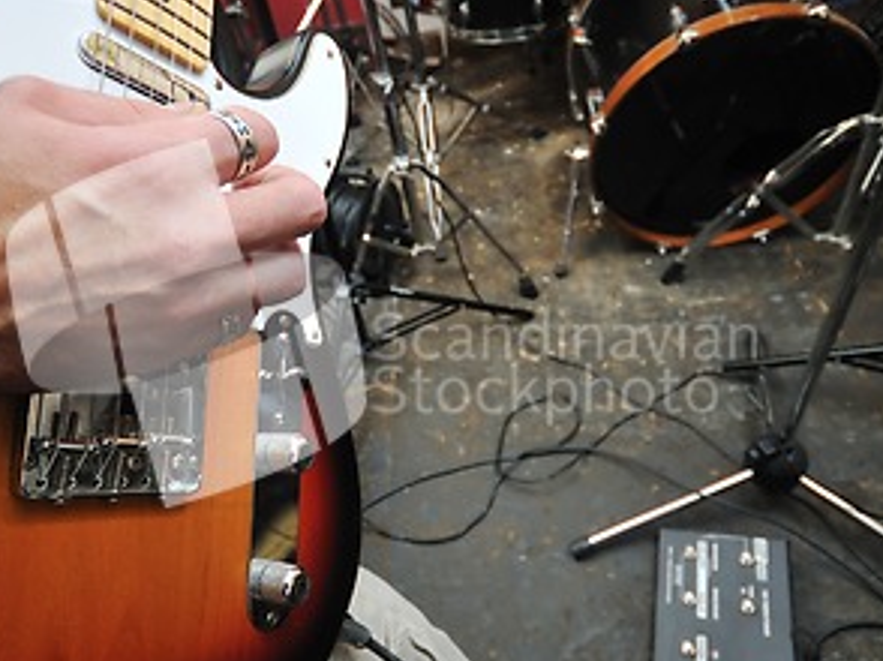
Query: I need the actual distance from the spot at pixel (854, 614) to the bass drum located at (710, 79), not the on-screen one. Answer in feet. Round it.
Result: About 3 ft apart.
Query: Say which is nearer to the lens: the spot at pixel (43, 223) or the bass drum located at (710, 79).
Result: Going with the spot at pixel (43, 223).
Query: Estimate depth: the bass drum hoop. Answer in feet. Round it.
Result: Depth: 5 ft.
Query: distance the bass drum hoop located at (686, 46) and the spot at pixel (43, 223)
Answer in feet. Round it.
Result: Around 4 ft, point to point.
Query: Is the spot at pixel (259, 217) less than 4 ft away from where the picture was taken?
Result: Yes.
